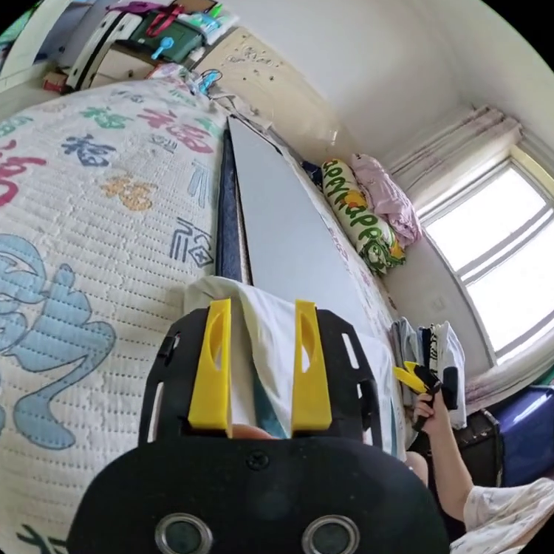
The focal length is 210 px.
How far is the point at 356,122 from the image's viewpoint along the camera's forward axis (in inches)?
102.16

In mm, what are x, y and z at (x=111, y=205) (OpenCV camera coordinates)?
(-263, -123, 261)

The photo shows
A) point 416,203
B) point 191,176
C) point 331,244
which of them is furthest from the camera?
point 416,203

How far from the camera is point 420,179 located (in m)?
2.414

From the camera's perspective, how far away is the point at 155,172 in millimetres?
384

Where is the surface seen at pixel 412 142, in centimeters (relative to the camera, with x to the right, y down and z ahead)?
(215.8, -217.4, 255.3)

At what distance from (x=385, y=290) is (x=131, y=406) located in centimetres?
266.6

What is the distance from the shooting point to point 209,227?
0.418m

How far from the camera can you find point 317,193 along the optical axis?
7.457 feet

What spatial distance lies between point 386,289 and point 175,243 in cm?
268.5

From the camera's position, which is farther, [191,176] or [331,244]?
[331,244]

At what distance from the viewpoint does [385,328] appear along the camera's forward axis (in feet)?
4.061

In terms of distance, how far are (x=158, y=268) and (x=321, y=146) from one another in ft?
10.862

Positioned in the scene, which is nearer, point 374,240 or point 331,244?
point 331,244

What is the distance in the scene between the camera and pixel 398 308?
90.62 inches

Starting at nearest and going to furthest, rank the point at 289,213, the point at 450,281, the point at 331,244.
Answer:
the point at 289,213
the point at 331,244
the point at 450,281

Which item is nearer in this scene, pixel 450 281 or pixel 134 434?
pixel 134 434

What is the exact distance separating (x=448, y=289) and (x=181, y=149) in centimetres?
268.5

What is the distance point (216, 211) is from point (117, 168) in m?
0.245

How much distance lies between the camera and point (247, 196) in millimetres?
614

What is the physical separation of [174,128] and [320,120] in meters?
2.764

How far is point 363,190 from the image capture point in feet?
7.318

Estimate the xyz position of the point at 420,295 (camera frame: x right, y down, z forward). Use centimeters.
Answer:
(171.2, 17.4, 214.6)
